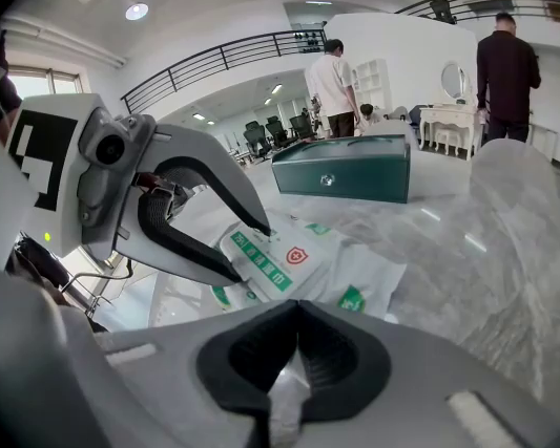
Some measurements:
What's the as-the-crow-flies distance from the pack at (350, 280) to the spot at pixel (280, 81)? A rough figure will do. Write numbers in words. -> five thousand nine hundred sixty millimetres
Along the viewing direction, how far away is the lid at (262, 263)? A rough figure will do. Write numbers in words. -> one hundred thirty-six millimetres
I'm trying to tell which is farther from the camera, the spot at pixel (414, 174) or the pack at (350, 280). -> the spot at pixel (414, 174)
Range to the spot at pixel (280, 81)? A rough figure will do. Write numbers in words. -> three thousand nine hundred sixty-four millimetres
I want to know how far the spot at pixel (159, 246) is from the camera. A rough figure will do. Write numbers in words. -> one hundred five millimetres
Tell me how far into the scene the spot at pixel (275, 234) sits, measured from the camera. A rough figure will do. Write numbers in words. -> one hundred fifty-six millimetres
